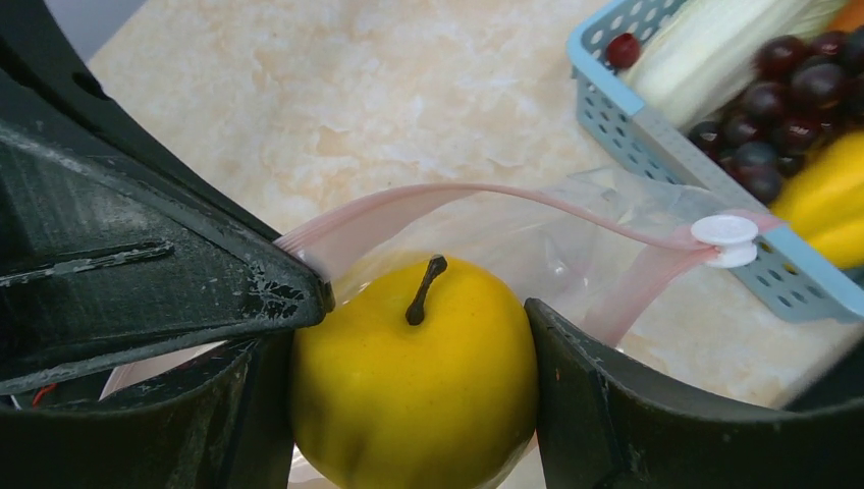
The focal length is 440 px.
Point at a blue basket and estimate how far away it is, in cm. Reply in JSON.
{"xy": [829, 290], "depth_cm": 18.9}
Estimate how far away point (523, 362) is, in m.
0.113
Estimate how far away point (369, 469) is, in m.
0.098
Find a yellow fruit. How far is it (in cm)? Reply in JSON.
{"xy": [415, 394], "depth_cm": 9.8}
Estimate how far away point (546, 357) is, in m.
0.118
